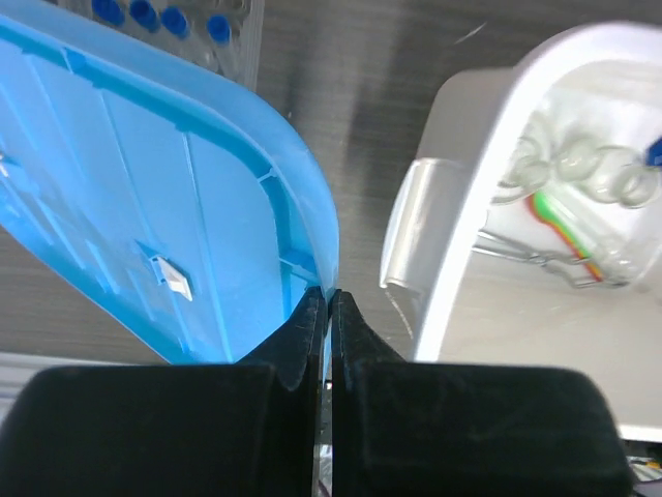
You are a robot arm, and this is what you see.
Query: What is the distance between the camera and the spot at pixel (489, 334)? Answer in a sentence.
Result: The camera sees the spot at pixel (489, 334) at a depth of 45.8 centimetres.
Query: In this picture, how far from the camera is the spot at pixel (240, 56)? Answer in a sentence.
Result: The estimated depth of the spot at pixel (240, 56) from the camera is 29.3 centimetres.
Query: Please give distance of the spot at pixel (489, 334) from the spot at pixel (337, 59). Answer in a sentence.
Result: Measured point to point, the spot at pixel (489, 334) and the spot at pixel (337, 59) are 33.2 centimetres apart.
